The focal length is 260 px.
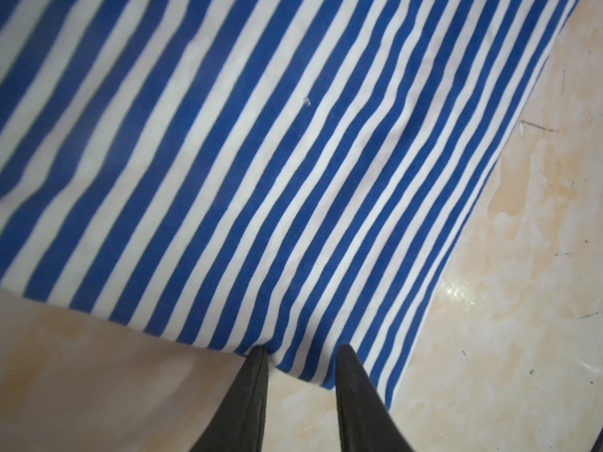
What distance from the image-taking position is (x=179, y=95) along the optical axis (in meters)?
0.07

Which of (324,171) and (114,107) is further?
(324,171)

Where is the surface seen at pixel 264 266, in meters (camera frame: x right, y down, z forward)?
(-0.013, 0.013, 0.092)

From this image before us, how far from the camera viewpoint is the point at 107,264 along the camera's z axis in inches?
2.99

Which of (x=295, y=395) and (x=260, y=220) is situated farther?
(x=295, y=395)

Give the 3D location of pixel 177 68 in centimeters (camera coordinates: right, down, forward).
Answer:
(-3.3, -4.0, 6.8)

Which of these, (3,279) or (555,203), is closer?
(3,279)

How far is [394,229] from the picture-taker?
0.11 metres

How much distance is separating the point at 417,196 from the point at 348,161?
3.7 cm

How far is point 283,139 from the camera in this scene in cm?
8.2

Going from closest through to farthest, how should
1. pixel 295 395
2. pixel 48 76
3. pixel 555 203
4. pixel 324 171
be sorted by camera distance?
pixel 48 76
pixel 324 171
pixel 295 395
pixel 555 203

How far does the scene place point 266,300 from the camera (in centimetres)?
9.5

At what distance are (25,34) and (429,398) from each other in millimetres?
204

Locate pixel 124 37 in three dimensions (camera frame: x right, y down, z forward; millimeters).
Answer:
(-45, -45, 64)

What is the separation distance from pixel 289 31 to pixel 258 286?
0.250ft

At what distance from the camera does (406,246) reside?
0.373ft

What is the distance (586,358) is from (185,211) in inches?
11.25

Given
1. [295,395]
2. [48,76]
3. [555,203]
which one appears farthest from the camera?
[555,203]

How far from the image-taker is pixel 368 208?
0.10m

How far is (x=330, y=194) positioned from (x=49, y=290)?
88 mm

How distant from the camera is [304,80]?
0.261 feet

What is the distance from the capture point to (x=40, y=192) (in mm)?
64
